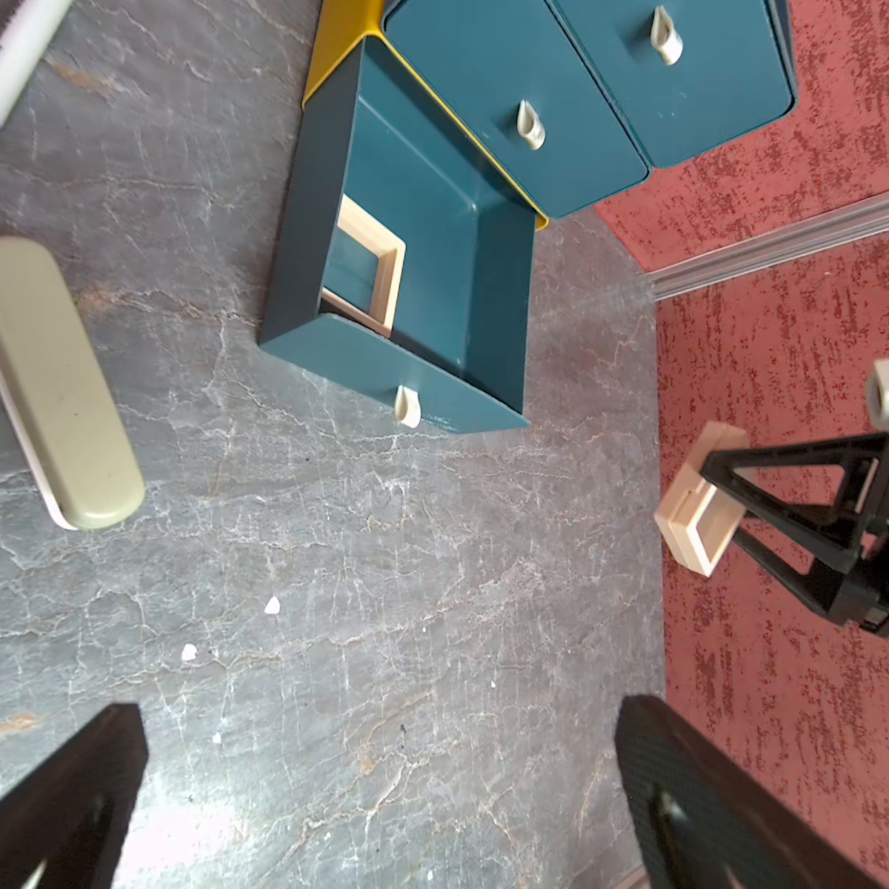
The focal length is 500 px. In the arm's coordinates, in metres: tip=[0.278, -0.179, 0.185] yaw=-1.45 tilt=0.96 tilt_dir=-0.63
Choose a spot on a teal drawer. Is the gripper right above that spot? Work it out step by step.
Teal drawer: pixel (493, 53)
Spot straight below the gripper: (104, 616)
Gap right in the picture ≈ 0.134 m
Gap up in the picture ≈ 0.273 m
Picture right, in the arm's axes = (cos(yaw), sin(yaw)) = (cos(-1.45), sin(-1.45)) = (0.121, -0.993)
Picture up, in the arm's axes = (-sin(yaw), cos(yaw)) = (0.993, 0.121)
Move = gap right · picture right + gap up · picture up = 0.134 · (0.121, -0.993) + 0.273 · (0.993, 0.121) = (0.287, -0.100) m
Target = tip + move = (0.278, -0.179) + (0.287, -0.100) = (0.565, -0.279) m
Length of the move = √(0.287² + (-0.100)²) = 0.304 m
Lined up (within 0.02 m)? 0.304 ≥ 0.02, so no
